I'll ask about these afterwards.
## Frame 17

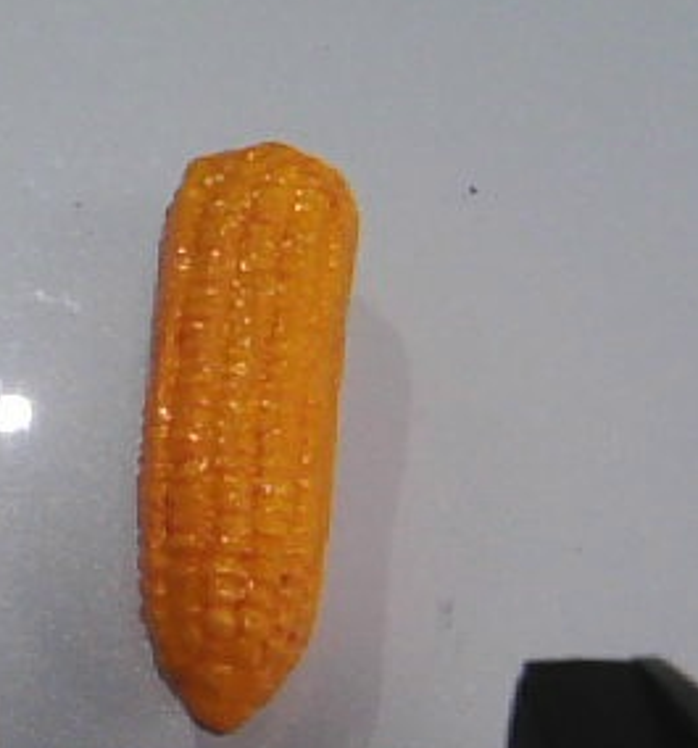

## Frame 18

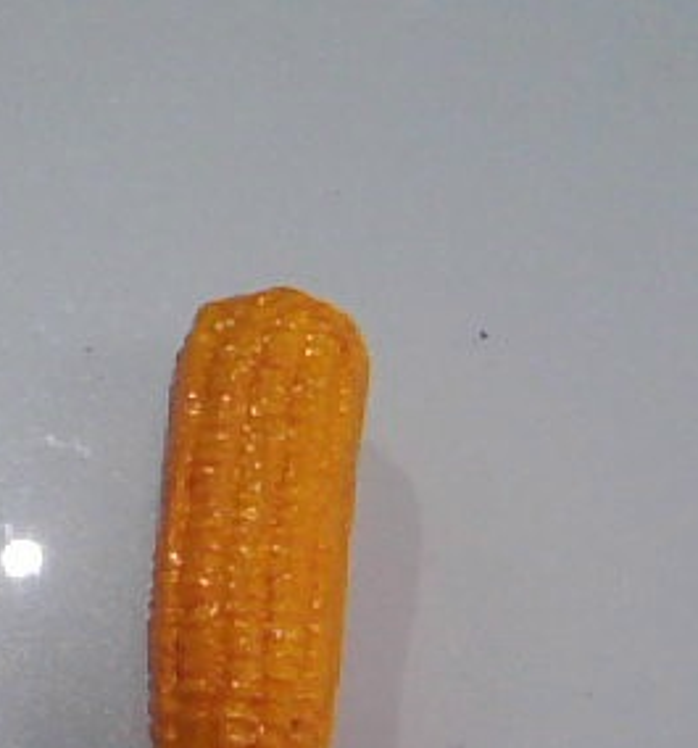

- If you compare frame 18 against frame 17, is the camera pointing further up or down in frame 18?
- Up.
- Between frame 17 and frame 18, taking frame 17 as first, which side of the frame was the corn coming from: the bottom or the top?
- The top.
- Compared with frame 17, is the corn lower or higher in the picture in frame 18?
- Lower.
